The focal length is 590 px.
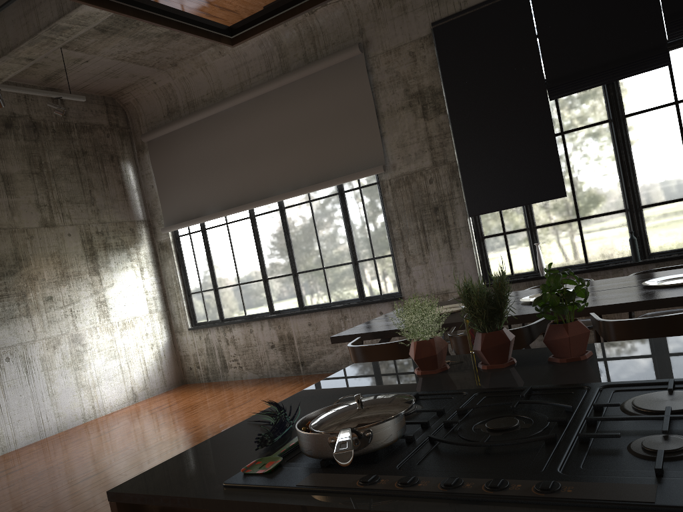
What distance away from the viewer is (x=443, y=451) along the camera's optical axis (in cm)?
128

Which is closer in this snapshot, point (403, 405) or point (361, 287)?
point (403, 405)

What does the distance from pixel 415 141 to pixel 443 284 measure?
1.94 metres

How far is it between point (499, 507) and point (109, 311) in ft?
31.5

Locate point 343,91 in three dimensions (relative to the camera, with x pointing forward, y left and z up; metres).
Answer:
(8.24, -0.03, 2.57)

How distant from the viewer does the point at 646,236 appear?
6681 millimetres

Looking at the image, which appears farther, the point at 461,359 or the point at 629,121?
the point at 629,121

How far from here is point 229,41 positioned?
2036 mm

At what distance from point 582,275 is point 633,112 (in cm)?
191

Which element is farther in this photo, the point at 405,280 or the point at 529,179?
the point at 405,280

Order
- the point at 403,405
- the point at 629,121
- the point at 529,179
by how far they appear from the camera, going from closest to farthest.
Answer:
the point at 403,405
the point at 629,121
the point at 529,179

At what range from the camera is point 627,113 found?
662cm

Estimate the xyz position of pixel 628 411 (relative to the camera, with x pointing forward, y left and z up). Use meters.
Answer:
(1.29, -0.63, -0.30)

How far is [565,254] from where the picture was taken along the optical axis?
282 inches

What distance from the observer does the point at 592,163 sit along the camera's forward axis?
271 inches

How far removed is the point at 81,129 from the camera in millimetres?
9744

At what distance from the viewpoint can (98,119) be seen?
1005 cm

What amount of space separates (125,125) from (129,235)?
2.02 metres

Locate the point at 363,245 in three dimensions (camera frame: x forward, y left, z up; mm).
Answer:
(8585, -324, 437)

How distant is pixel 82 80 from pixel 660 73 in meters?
8.17

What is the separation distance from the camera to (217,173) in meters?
9.66

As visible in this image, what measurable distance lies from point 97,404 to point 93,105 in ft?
16.3

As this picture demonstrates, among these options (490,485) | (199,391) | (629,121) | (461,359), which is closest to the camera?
(490,485)
